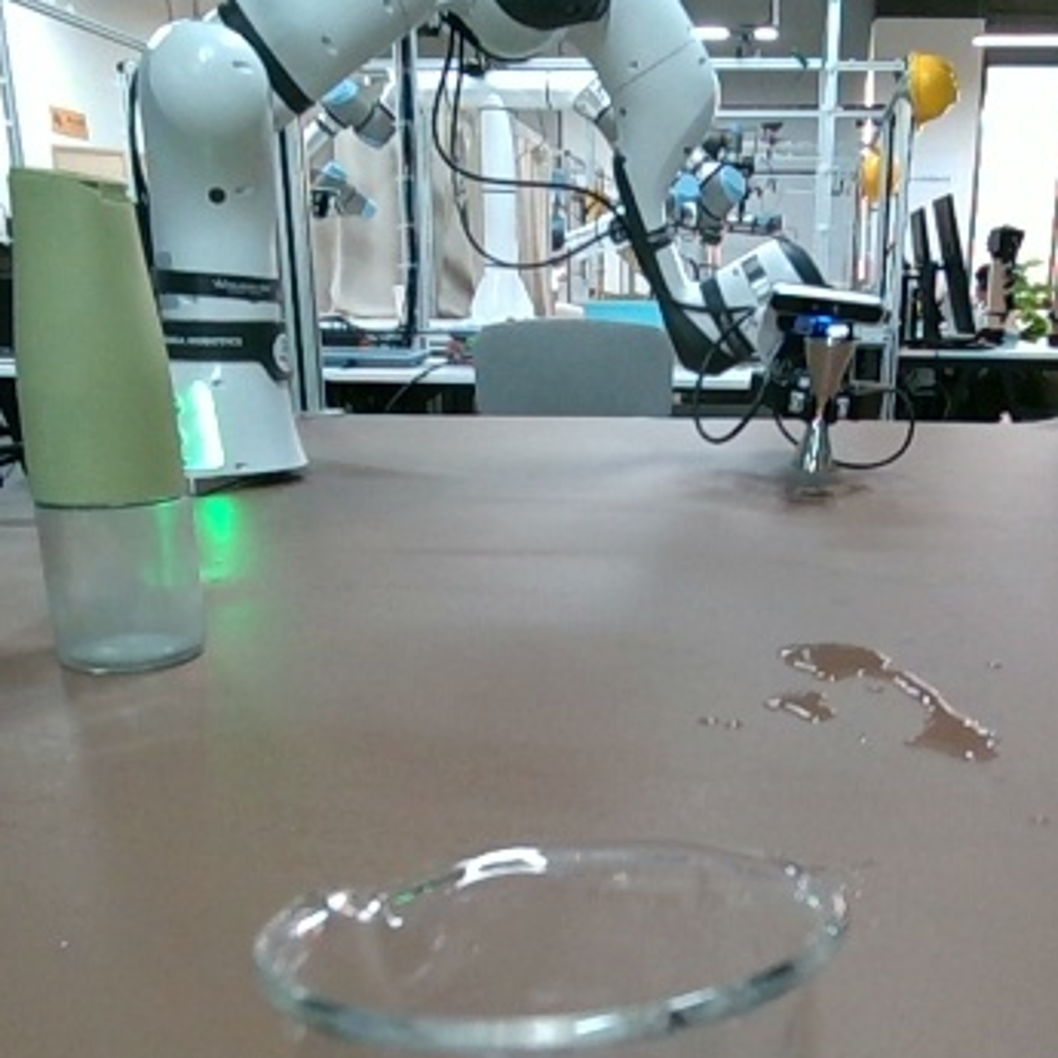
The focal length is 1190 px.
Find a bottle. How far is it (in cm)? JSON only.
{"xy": [105, 430], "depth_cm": 55.5}
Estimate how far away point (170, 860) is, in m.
0.403
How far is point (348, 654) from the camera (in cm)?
62.7
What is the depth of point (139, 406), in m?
0.564
